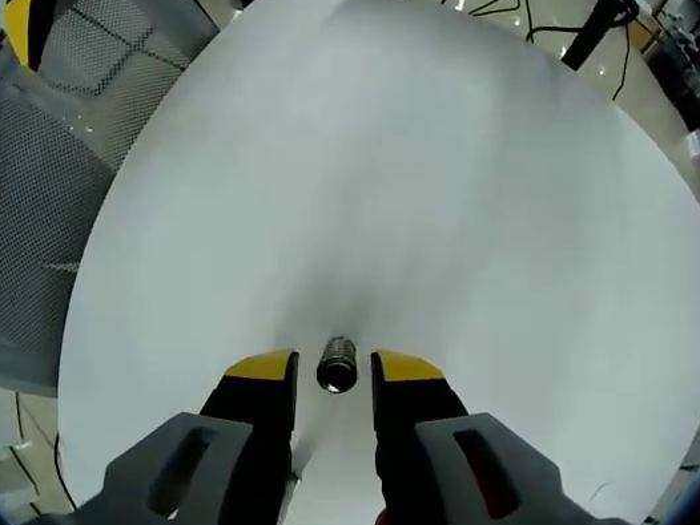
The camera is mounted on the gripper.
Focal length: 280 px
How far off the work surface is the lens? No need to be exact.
around 160 millimeters
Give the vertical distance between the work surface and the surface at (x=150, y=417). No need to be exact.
around 0 millimeters
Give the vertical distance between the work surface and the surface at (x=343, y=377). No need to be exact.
around 55 millimeters
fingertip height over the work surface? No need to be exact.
around 23 millimeters
